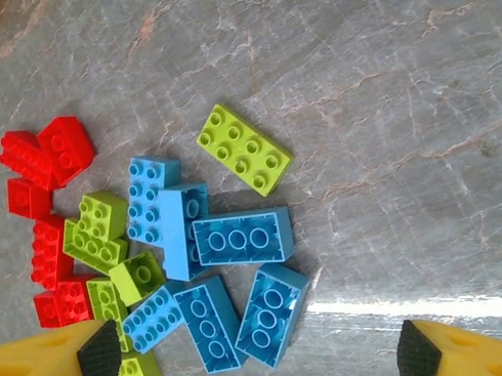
Which direction would be a mistaken instruction for sliding from the blue lego seen at (x=278, y=293) over to the light blue brick seen at (x=155, y=318) in this image, left or right?
right

If a tape measure were stretched from the light blue brick seen at (x=155, y=318) to the blue lego seen at (x=278, y=293), which way would it unroll in the image, right or left?
right

